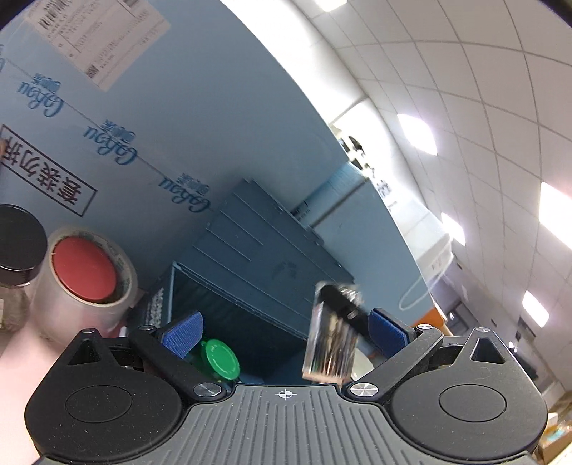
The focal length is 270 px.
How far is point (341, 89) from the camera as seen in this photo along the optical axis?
355.2 centimetres

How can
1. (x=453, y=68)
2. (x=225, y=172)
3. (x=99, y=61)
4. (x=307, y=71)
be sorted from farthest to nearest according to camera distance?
1. (x=307, y=71)
2. (x=453, y=68)
3. (x=225, y=172)
4. (x=99, y=61)

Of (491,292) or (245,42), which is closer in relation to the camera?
(245,42)

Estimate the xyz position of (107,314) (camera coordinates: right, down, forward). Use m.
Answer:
(-0.138, 0.052, 0.167)

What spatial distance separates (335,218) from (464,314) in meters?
7.19

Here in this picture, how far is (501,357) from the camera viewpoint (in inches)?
2.52

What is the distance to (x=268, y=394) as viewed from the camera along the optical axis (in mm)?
61

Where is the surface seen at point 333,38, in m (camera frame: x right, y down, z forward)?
(0.650, -2.957, 2.894)

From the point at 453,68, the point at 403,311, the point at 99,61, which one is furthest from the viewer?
the point at 453,68

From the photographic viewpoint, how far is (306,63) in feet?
10.49

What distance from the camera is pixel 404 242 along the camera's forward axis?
359mm

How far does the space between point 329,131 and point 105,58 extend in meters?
0.22

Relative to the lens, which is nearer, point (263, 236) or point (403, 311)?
point (263, 236)

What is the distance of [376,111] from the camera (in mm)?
3876

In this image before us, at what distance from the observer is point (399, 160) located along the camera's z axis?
4485 mm

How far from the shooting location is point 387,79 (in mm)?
2810

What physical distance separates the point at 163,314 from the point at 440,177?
14.781 ft

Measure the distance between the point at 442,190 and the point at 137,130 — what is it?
4.77 meters

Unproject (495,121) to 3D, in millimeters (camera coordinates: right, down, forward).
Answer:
(1881, -1135, 1650)

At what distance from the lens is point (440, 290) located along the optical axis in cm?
595.4

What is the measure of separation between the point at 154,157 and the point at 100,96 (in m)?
0.08

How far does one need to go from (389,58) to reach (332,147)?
317.8cm

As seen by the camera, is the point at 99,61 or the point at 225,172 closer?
the point at 99,61
